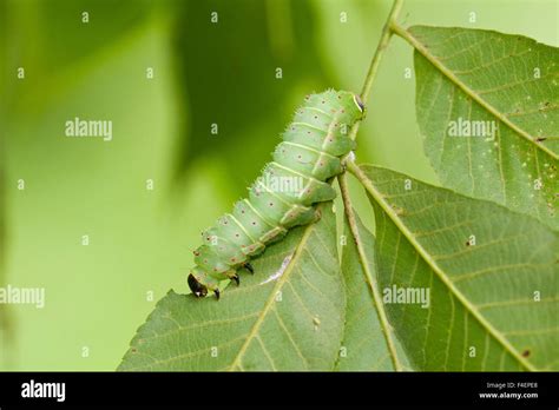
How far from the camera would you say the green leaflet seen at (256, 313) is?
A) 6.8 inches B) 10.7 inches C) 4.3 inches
B

